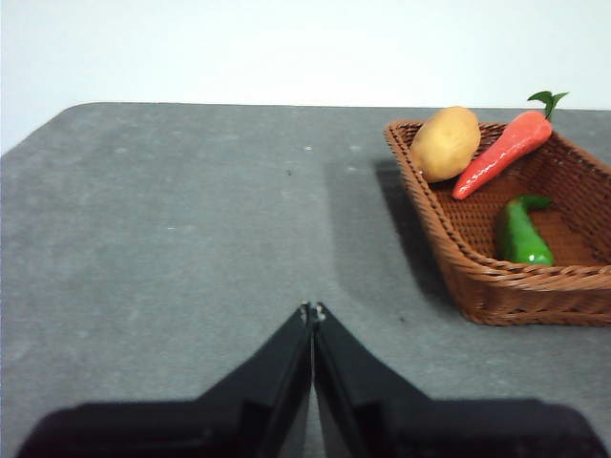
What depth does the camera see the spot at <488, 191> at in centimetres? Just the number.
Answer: 46.7
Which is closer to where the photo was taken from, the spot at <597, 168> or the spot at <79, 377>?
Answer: spot at <79, 377>
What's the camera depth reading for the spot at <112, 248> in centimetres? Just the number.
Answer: 36.6
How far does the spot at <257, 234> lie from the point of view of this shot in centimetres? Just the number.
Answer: 39.5
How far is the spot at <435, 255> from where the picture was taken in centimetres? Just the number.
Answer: 30.9
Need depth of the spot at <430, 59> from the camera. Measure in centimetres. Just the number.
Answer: 73.0
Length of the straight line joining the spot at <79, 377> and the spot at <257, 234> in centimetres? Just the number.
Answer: 18.3
